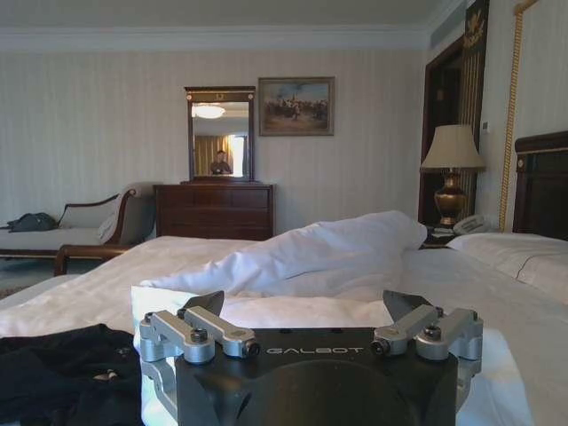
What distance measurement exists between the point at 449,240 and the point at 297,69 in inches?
92.51

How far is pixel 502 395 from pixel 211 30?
377.3cm

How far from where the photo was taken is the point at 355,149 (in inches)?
138.94

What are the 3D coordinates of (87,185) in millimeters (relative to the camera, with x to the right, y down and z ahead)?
(-2062, -330, 3643)

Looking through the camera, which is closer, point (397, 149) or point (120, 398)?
point (120, 398)

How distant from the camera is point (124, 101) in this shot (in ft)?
11.583

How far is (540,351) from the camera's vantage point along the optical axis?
0.795 m

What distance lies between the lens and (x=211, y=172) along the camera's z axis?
11.760 feet

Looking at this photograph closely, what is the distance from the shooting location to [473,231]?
201.7cm

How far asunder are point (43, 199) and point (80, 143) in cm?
72.2

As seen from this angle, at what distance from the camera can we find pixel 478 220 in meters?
2.123

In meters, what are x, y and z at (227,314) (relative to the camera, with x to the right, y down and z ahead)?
(-0.069, 0.118, 0.421)

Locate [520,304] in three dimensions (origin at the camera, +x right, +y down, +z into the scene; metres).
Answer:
(0.725, 0.272, 1.067)

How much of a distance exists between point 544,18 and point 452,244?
4.132 feet

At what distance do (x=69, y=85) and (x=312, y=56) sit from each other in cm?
246.8

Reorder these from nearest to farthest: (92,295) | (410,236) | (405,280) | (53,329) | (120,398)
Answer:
(120,398)
(53,329)
(92,295)
(405,280)
(410,236)

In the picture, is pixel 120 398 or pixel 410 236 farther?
pixel 410 236

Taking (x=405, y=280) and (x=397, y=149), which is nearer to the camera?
(x=405, y=280)

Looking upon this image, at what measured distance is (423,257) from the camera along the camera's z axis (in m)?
1.633

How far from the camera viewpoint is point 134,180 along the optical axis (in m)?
3.630

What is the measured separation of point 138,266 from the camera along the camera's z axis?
1348 mm

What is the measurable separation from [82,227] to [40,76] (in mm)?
1577

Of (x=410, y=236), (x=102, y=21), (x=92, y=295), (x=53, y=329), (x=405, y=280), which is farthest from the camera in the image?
(x=102, y=21)
